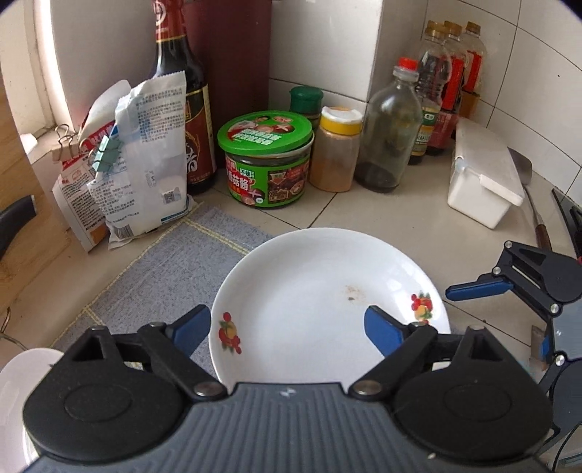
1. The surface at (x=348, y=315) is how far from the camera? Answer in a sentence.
The depth is 22.2 cm.
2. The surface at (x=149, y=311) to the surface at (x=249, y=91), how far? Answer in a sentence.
It comes to 28.0 cm.
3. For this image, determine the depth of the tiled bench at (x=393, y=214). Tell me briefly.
31.5 cm, roughly.
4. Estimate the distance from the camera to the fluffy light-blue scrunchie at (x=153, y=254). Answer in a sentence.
This photo doesn't show any fluffy light-blue scrunchie.
